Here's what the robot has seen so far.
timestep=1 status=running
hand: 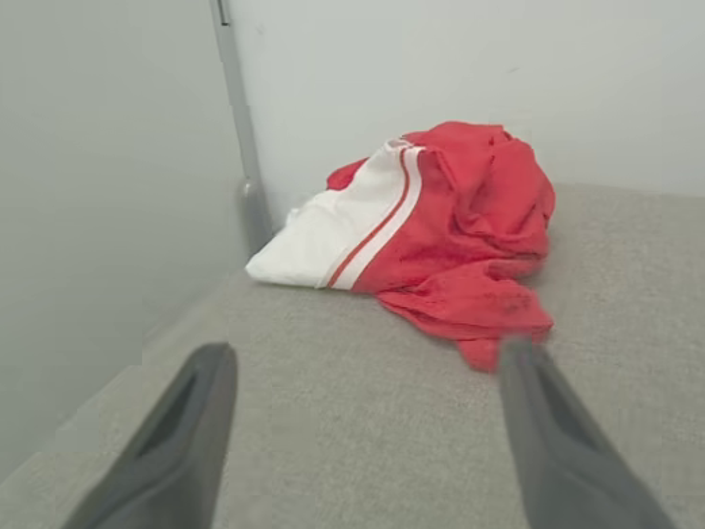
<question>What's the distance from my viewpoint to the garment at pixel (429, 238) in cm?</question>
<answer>34.5 cm</answer>
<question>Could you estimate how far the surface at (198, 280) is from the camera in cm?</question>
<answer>81.4 cm</answer>
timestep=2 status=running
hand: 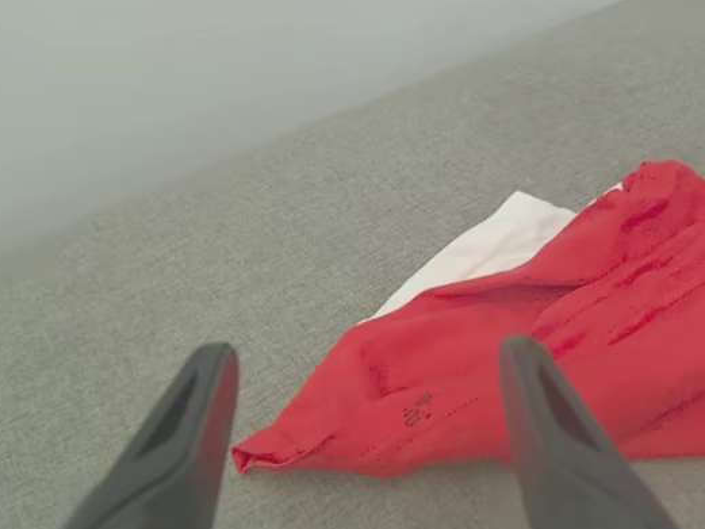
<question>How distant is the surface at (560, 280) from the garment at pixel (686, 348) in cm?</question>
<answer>5.4 cm</answer>
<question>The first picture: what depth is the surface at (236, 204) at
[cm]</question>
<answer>85.4 cm</answer>
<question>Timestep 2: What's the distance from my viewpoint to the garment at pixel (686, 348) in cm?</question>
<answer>22.1 cm</answer>
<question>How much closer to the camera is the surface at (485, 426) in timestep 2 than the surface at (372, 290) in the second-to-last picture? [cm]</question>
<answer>16.4 cm</answer>
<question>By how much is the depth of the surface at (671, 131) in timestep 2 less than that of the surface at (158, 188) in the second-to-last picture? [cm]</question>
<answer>36.7 cm</answer>
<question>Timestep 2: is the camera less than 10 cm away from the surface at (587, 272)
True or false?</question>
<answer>false</answer>
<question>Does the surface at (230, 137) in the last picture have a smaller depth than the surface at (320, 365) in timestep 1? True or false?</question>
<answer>false</answer>
